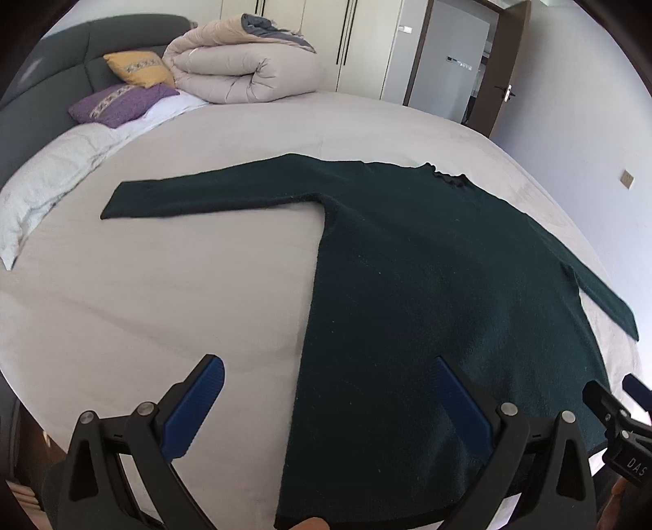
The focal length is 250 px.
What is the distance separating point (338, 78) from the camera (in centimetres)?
172.4

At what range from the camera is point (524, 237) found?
375 millimetres

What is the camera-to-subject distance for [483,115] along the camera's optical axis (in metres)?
1.771

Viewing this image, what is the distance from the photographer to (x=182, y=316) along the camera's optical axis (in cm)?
21.9

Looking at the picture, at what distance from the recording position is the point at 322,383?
18.5 cm

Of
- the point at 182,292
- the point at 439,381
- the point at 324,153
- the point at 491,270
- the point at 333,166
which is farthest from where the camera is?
the point at 324,153

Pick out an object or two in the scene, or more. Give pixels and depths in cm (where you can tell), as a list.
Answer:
- rolled beige duvet (236, 69)
- yellow pillow (139, 69)
- bed (163, 285): 23.7 cm
- purple pillow (118, 102)

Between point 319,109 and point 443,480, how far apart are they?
103.0 cm

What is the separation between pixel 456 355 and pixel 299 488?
17.9 centimetres

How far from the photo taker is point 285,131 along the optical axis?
564mm

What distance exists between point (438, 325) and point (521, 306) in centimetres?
15.3

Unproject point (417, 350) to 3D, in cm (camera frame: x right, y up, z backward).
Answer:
(8.3, -6.1, -21.2)

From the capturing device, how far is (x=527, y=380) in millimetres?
196

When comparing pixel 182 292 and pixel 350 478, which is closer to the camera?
pixel 350 478

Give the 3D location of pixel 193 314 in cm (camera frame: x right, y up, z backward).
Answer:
(-13.1, -3.2, -22.2)

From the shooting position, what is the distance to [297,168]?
38.7cm

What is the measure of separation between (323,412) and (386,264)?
17.4 centimetres

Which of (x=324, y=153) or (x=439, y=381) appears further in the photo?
(x=324, y=153)
